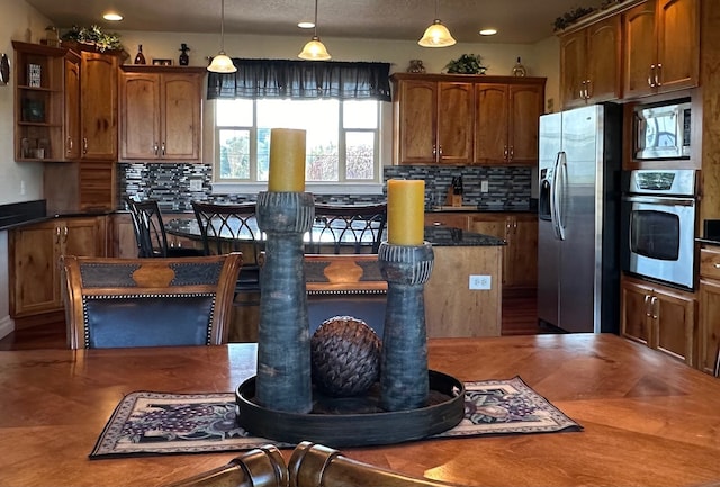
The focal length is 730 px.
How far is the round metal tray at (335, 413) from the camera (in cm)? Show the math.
Edge pixels: (237, 414), (465, 406)
Physical size ≈ 32.2 cm
Size in the image = √((465 - 237)² + (414 - 406)²) = 228 px
Depth = focal length × physical size / size in the image = 730 × 32.2 / 228 = 103.1 cm
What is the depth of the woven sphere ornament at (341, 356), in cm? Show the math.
Edge pixels: (345, 315), (345, 396)
Physical size ≈ 12.7 cm
Size in the image = 396 - 315 = 81 px
Depth = focal length × physical size / size in the image = 730 × 12.7 / 81 = 114.5 cm
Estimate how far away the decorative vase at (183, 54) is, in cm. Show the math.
Edge pixels: (185, 43), (183, 66)
Physical size ≈ 23.2 cm
Size in the image = √((185 - 183)² + (66 - 43)²) = 23 px
Depth = focal length × physical size / size in the image = 730 × 23.2 / 23 = 736.3 cm
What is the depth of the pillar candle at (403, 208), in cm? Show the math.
Edge pixels: (406, 179), (405, 245)
Physical size ≈ 9.9 cm
Size in the image = √((406 - 405)² + (245 - 179)²) = 66 px
Depth = focal length × physical size / size in the image = 730 × 9.9 / 66 = 109.5 cm
